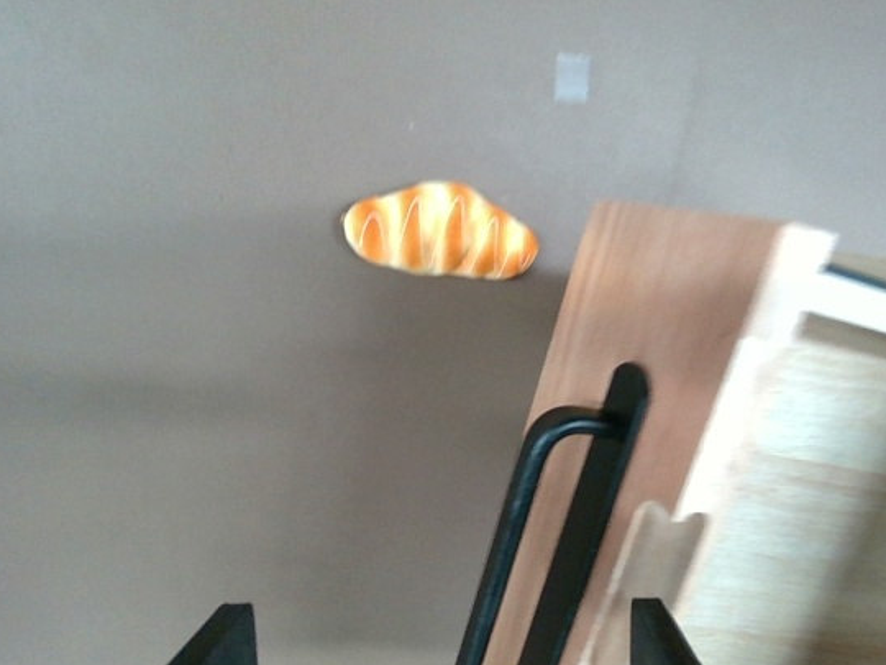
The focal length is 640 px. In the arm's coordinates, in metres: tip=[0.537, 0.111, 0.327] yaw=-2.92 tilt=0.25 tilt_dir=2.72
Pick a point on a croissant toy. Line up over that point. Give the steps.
Croissant toy: at (432, 227)
Going straight down, the gripper lands at: (376, 314)
Offset right in the picture ≈ 0.039 m
Offset up in the picture ≈ 0.064 m
Picture right, in the arm's axes = (cos(yaw), sin(yaw)) = (cos(-2.92), sin(-2.92)) = (-0.976, -0.220)
Picture up, in the arm's axes = (-sin(yaw), cos(yaw)) = (0.220, -0.976)
Move = offset right × picture right + offset up × picture up = 0.039 × (-0.976, -0.220) + 0.064 × (0.220, -0.976) = (-0.024, -0.071) m
Goal = tip + move = (0.537, 0.111) + (-0.024, -0.071) = (0.513, 0.040) m
Distance to move = √((-0.024)² + (-0.071)²) = 0.075 m
Already lined up (within 0.02 m)? 0.075 ≥ 0.02, so no
